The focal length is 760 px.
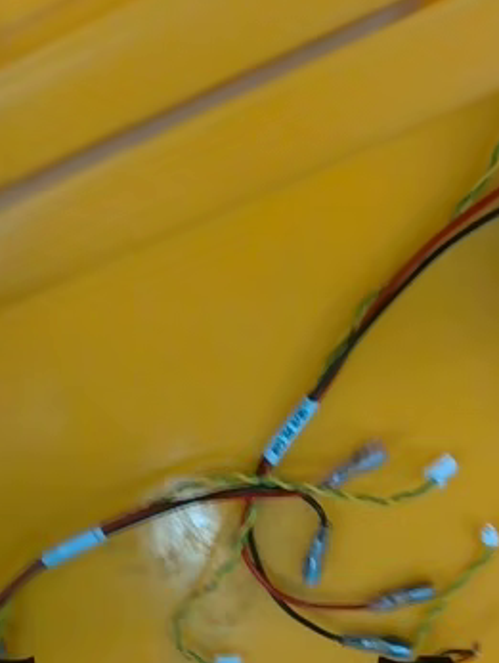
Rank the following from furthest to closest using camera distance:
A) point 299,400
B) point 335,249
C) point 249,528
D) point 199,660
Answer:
point 199,660, point 249,528, point 299,400, point 335,249

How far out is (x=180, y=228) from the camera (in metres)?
0.181

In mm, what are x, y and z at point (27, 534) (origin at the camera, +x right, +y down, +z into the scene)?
(-68, 62, 228)

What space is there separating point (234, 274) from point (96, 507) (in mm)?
86

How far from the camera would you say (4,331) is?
0.194 meters

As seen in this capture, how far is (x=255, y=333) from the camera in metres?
0.196

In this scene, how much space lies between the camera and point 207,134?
167 millimetres

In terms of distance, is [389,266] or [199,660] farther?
[199,660]

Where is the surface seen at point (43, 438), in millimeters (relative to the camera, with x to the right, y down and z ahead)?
(-58, 30, 210)

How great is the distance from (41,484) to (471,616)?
143 millimetres

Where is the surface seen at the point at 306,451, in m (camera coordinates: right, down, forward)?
(0.016, 0.034, 0.214)

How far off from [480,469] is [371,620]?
66 mm

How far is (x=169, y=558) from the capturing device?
0.765 feet

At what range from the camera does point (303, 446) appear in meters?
0.213

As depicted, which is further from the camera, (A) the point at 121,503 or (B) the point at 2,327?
(A) the point at 121,503

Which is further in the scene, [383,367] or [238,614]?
[238,614]

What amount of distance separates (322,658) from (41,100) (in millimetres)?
199

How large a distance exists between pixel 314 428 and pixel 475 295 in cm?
5.6

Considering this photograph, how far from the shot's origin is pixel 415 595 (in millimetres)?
241

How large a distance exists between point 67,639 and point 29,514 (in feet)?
0.181

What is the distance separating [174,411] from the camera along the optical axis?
0.678 feet

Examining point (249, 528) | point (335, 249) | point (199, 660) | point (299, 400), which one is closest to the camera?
point (335, 249)

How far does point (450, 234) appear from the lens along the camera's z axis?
0.604 ft
